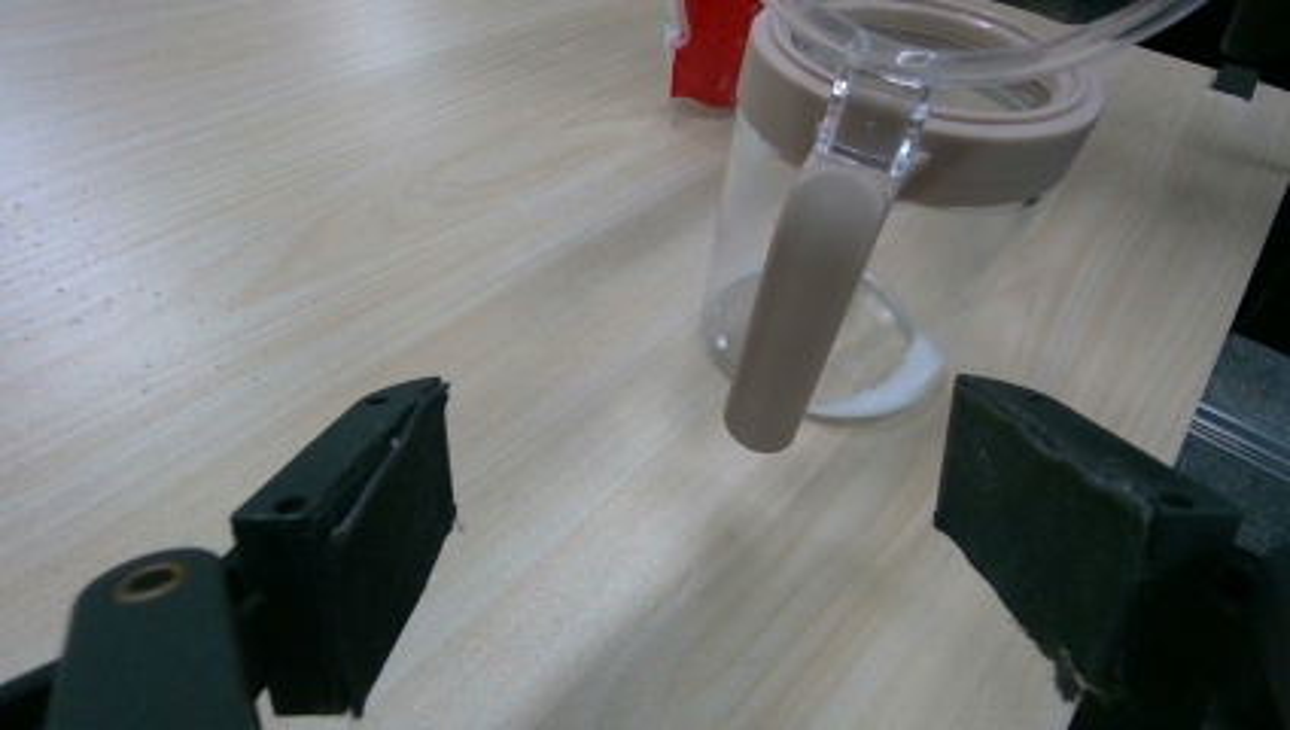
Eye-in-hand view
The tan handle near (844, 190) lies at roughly 4.5 in from the camera.
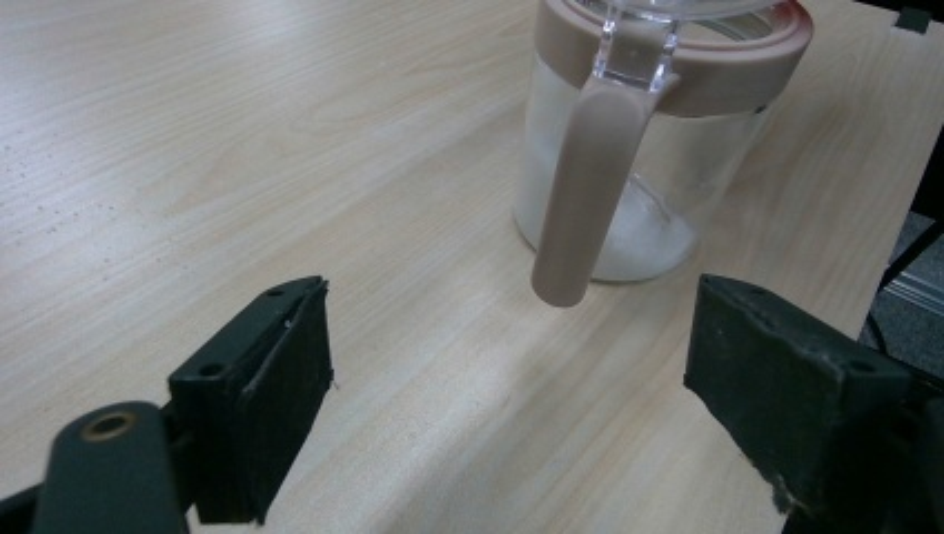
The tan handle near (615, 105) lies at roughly 4.4 in from the camera.
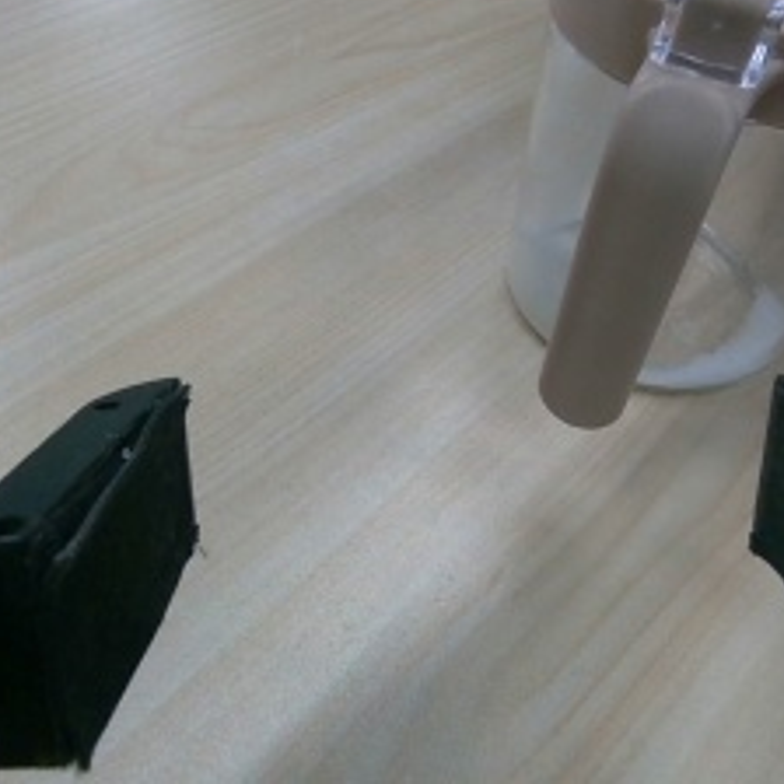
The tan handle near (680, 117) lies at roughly 4.4 in from the camera.
